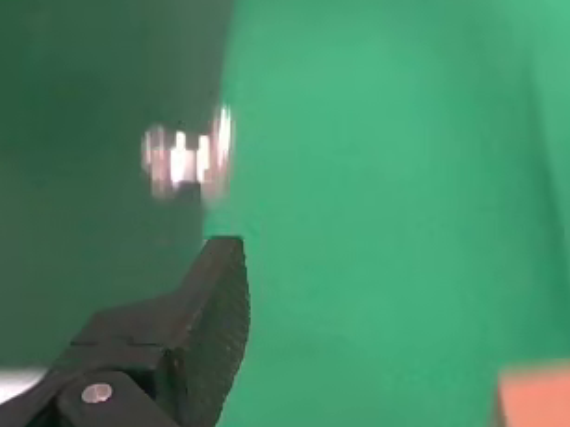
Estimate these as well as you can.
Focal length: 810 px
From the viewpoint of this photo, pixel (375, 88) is 669 mm away.
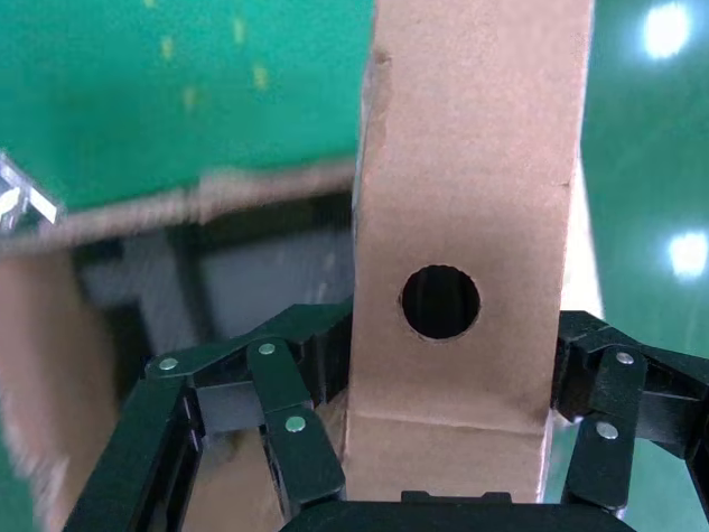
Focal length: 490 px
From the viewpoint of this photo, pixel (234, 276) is 585 mm away.
